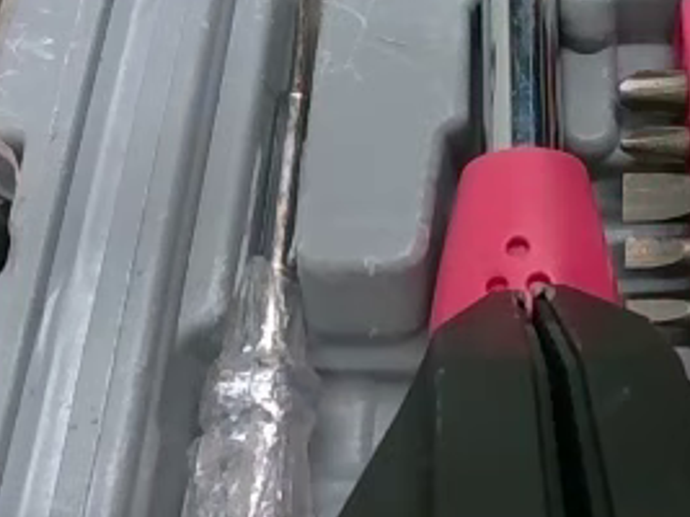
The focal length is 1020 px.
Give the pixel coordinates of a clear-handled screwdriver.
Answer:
(251, 440)

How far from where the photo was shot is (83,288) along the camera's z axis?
0.118 metres

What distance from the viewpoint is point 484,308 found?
9.4 cm

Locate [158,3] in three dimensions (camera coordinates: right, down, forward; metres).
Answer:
(-0.024, -0.033, 0.135)

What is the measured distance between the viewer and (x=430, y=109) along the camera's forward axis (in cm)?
12.3

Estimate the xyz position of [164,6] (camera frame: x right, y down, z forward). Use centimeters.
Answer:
(-2.3, -3.2, 13.4)

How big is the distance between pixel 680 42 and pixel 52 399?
0.085 metres

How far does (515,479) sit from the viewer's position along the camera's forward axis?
6.7 cm

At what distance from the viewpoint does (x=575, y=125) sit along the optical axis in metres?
0.127

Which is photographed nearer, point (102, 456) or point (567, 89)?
point (102, 456)

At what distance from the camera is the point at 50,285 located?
0.395ft

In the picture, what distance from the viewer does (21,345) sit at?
0.382 ft

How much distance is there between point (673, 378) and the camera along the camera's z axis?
77mm

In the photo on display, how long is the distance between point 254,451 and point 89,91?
0.171 feet
